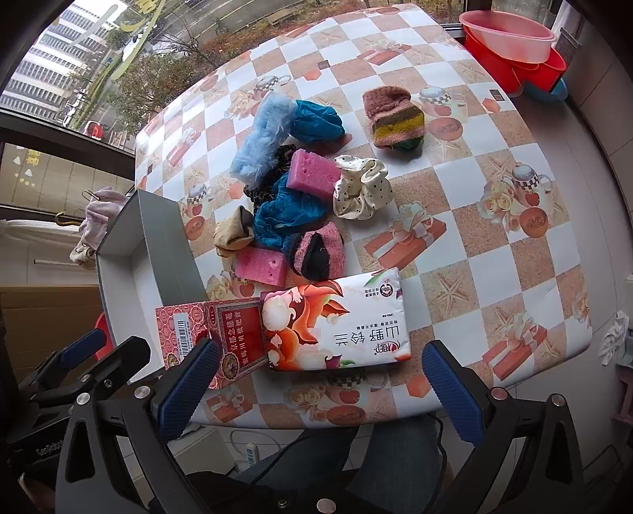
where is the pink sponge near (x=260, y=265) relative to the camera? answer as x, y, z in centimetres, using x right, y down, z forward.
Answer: (-7.6, -0.7, 31.1)
